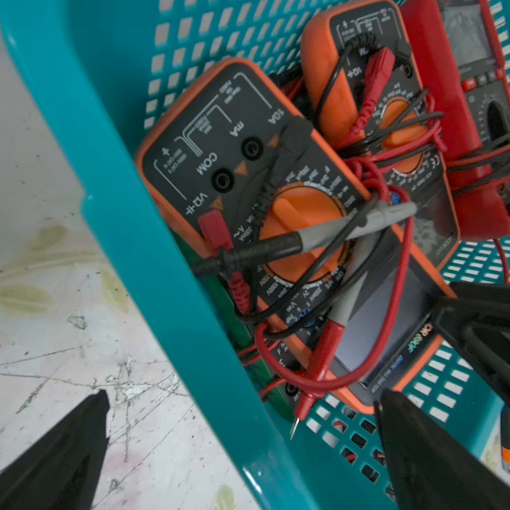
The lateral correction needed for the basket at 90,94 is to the left.
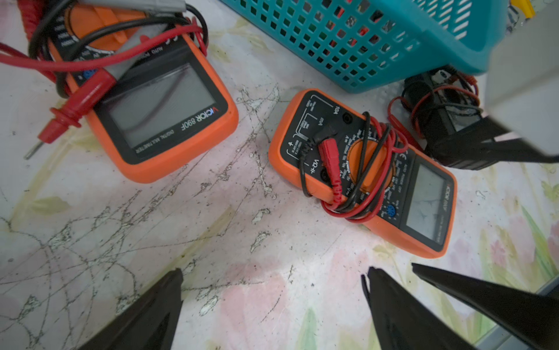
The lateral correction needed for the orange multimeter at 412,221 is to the right.
